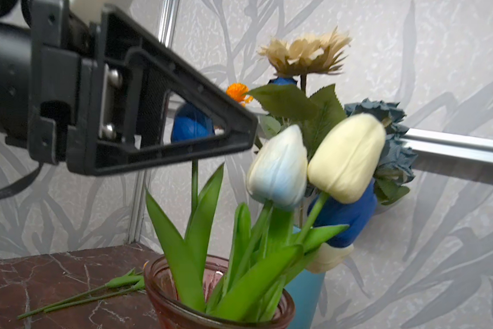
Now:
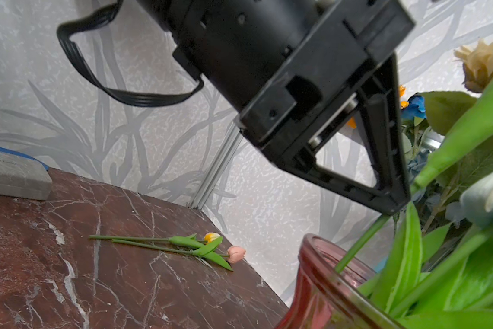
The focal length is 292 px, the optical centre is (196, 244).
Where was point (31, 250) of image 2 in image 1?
out of view
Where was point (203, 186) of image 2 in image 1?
[133, 218]
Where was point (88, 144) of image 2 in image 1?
[0, 225]
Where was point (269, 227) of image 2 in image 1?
hidden
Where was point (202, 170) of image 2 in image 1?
[126, 205]
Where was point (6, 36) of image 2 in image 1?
out of view
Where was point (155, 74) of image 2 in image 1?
hidden
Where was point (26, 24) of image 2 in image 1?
out of view
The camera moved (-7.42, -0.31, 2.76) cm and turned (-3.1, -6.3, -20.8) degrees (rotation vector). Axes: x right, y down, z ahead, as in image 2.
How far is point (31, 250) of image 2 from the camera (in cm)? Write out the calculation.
Same point in image 1: out of view, so can't triangulate
Depth by eye ≈ 36.8 cm
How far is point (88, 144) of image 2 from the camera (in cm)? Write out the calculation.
Same point in image 1: (0, 225)
Lens distortion: small, but non-square pixels can throw off triangulation
Depth by eye ≈ 67.2 cm
